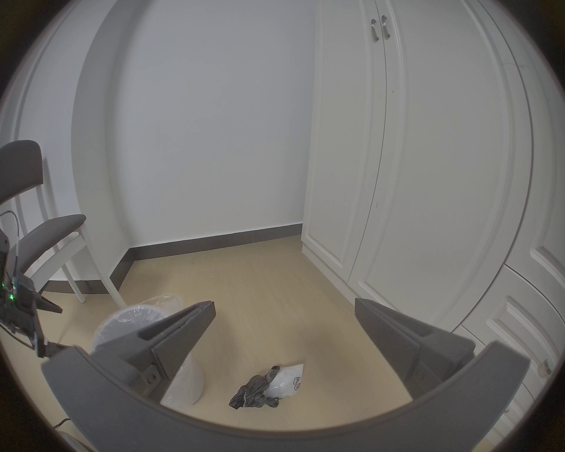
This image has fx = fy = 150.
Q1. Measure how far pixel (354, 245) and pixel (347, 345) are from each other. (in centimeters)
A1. 36.6 centimeters

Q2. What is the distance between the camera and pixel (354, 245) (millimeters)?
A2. 539 millimeters

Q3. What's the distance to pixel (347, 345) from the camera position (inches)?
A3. 16.7 inches

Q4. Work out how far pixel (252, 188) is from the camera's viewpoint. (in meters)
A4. 0.877 meters

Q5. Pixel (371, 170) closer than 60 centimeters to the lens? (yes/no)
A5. Yes

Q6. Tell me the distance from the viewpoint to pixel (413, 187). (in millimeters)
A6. 315 millimeters

